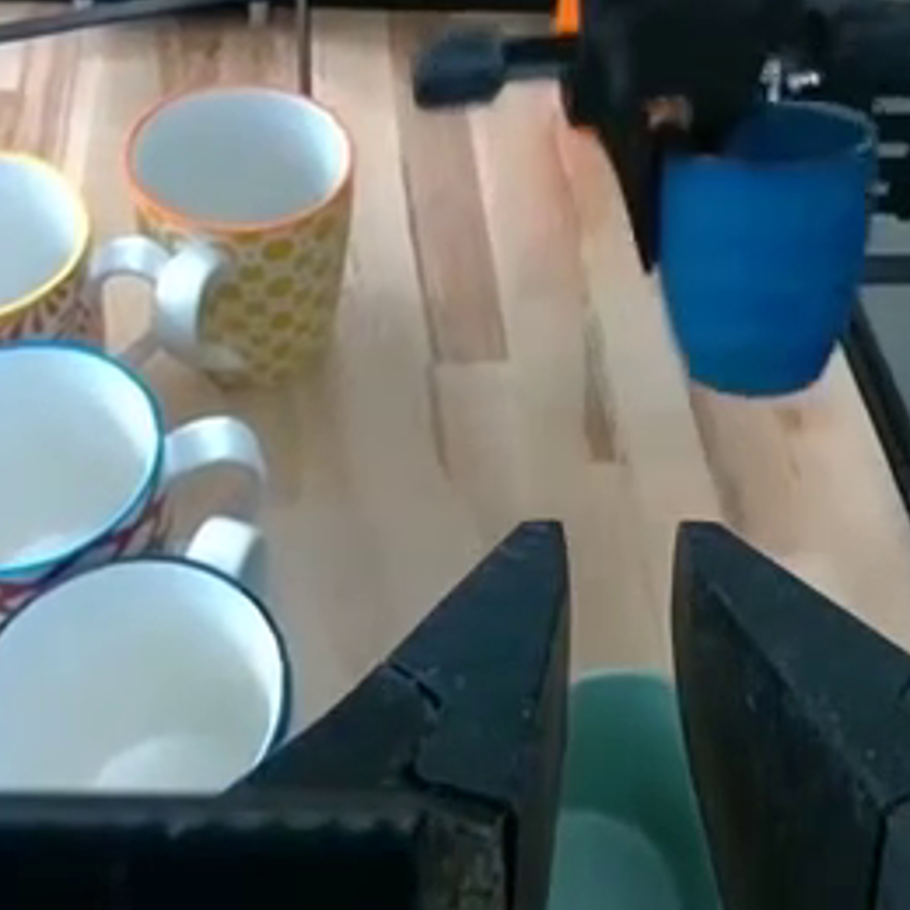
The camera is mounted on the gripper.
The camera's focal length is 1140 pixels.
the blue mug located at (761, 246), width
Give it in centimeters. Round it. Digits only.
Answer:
8
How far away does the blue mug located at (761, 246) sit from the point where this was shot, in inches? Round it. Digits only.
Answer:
17
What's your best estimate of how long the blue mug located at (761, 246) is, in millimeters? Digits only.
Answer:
118
